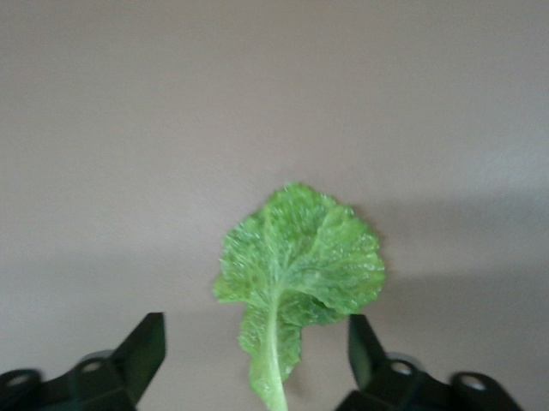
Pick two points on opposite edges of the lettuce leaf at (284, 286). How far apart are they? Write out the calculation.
Physical size ≈ 14.0 cm
Edges: (240, 343), (348, 206)
Size in the image = √((348 − 240)² + (343 − 206)²) = 174 px
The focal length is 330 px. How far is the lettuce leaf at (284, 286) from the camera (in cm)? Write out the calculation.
Distance = focal length × physical size / size in the image = 330 × 14.0 / 174 = 26.6 cm
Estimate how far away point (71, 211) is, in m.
0.306
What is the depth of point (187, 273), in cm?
28.4
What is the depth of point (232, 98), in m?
0.281
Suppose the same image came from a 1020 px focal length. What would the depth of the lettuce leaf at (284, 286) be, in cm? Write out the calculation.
Distance = focal length × physical size / size in the image = 1020 × 14.0 / 174 = 82.1 cm
